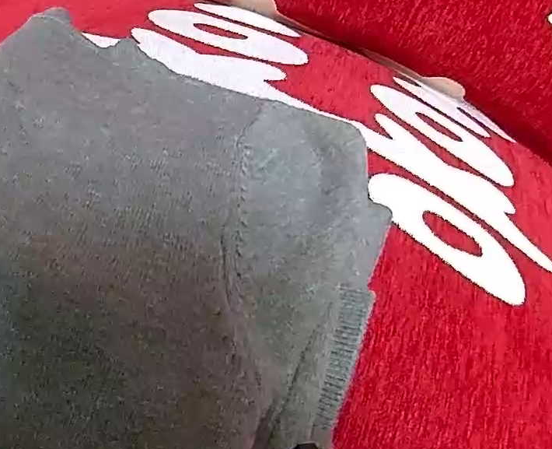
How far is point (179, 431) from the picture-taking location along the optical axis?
12.6cm

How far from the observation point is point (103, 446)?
12.0cm

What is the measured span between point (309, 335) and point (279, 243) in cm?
3.7

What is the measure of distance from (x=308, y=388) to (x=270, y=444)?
0.02 meters

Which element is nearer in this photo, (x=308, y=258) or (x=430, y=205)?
(x=308, y=258)

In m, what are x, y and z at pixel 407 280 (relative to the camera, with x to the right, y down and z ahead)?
(0.070, 0.026, 0.248)

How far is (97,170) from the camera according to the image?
0.18 m

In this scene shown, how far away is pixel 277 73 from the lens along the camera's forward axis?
354mm

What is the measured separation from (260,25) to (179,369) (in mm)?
365

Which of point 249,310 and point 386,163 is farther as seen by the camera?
point 386,163

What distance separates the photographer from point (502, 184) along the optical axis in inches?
13.82

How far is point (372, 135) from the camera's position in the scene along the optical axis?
0.33 metres

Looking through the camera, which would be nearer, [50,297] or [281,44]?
[50,297]

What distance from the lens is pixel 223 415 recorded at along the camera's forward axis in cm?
13.0

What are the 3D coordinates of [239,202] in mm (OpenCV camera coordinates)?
(-14, -8, 189)

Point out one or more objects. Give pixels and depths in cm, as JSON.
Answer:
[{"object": "grey knit garment", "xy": [79, 298], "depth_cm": 14.2}]

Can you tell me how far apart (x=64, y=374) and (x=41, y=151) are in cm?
9.9

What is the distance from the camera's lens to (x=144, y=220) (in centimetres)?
16.9
